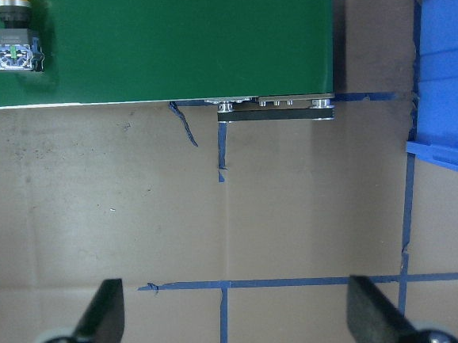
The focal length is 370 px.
Please give the three-axis offset from the jaws to the blue bin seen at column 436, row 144.
a: right by 24.2 centimetres, up by 4.5 centimetres, forward by 24.9 centimetres
b: right by 24.2 centimetres, down by 4.5 centimetres, forward by 24.9 centimetres
c: left by 24.2 centimetres, up by 4.5 centimetres, forward by 24.9 centimetres
d: left by 24.2 centimetres, down by 4.5 centimetres, forward by 24.9 centimetres
a
